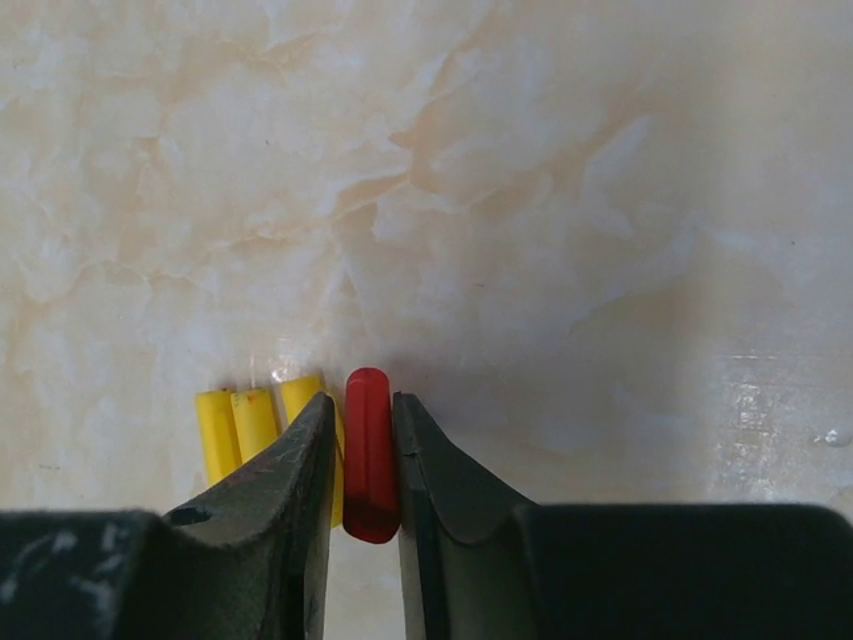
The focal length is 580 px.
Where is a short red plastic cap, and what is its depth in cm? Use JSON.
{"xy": [369, 454], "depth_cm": 13.0}
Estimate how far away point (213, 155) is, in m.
0.18
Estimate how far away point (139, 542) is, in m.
0.03
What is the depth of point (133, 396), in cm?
19.4
